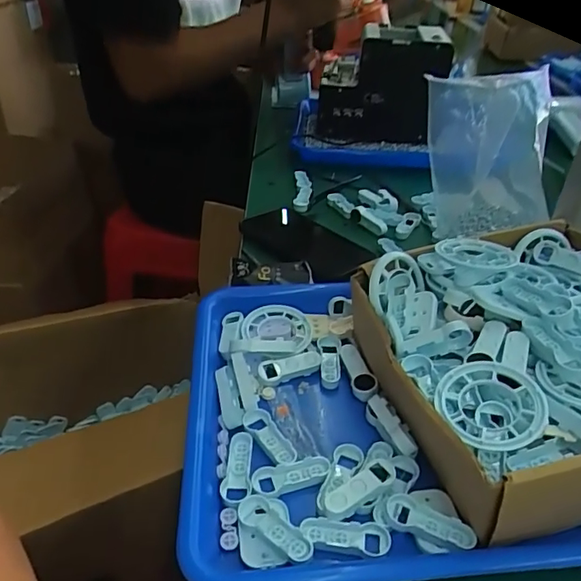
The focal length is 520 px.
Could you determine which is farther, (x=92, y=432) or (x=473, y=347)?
(x=92, y=432)

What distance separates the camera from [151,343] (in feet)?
2.65

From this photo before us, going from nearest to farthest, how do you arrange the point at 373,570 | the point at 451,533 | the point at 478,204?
the point at 373,570 → the point at 451,533 → the point at 478,204

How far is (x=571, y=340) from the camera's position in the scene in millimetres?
309

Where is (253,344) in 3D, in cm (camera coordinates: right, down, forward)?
(-2.8, 4.1, 38.5)

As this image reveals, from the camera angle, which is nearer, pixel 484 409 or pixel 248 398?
pixel 484 409

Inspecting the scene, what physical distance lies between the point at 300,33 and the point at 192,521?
2.424ft

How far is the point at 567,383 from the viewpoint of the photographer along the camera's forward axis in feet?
0.96

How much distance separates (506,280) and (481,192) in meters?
0.21

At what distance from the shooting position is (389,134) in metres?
0.72

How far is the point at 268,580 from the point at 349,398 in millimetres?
149

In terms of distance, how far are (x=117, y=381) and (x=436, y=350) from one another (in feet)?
2.11

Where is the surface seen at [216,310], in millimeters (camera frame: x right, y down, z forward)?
(-61, 17, 429)

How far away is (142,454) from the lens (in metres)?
0.56

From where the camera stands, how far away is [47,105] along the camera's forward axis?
1230 millimetres

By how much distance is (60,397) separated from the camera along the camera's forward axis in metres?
0.81

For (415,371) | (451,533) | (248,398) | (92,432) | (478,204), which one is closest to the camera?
(451,533)

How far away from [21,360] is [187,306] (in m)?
0.25

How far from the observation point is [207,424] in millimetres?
339

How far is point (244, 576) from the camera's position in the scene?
0.845 feet

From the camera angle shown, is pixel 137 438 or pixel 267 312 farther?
pixel 137 438

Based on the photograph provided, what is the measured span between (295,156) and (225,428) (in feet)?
1.54
